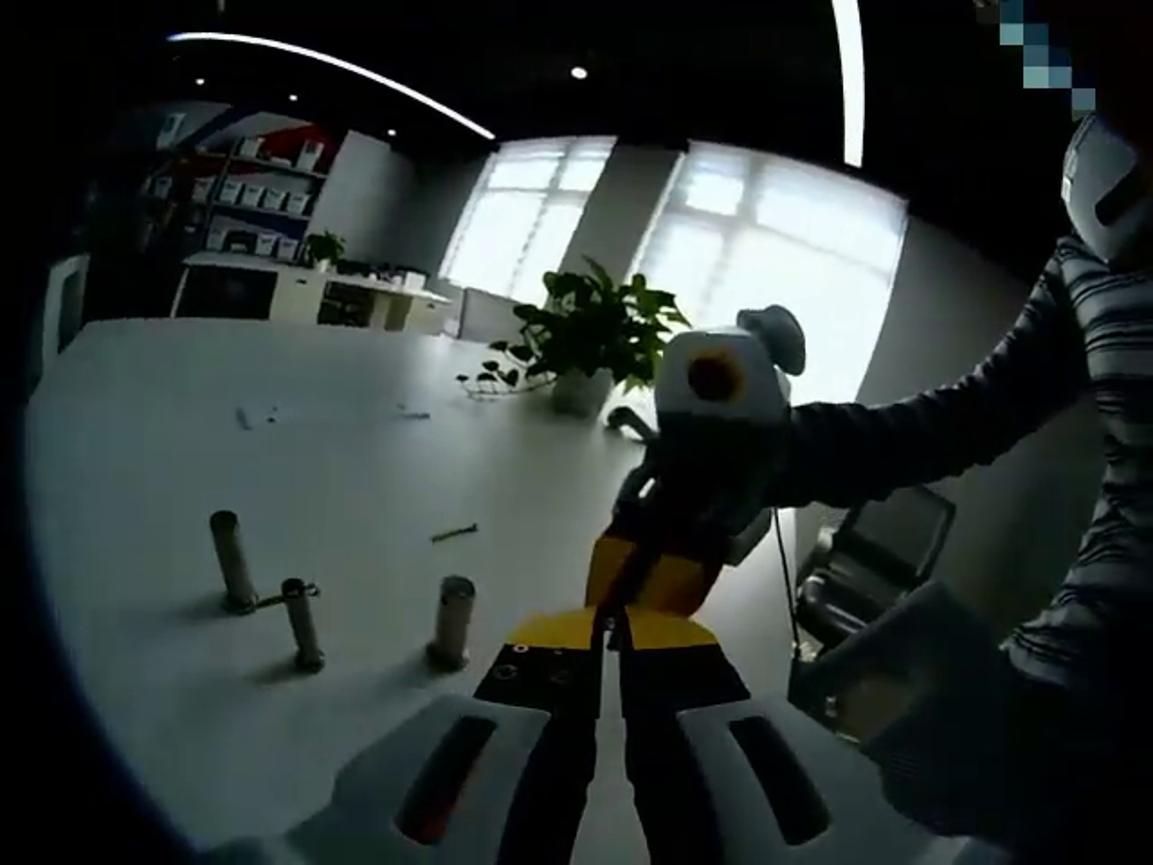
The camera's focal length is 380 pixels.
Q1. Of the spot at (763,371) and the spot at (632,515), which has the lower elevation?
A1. The spot at (632,515).

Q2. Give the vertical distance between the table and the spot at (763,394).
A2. 8.3 inches.

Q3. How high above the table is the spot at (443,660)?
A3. 0.0 inches.

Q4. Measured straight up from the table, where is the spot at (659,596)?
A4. 4.9 inches.

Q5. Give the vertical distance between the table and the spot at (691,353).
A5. 8.5 inches.

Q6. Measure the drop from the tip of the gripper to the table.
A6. 5.0 inches.

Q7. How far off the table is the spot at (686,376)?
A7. 8.0 inches.

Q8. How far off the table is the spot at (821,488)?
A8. 6.7 inches.

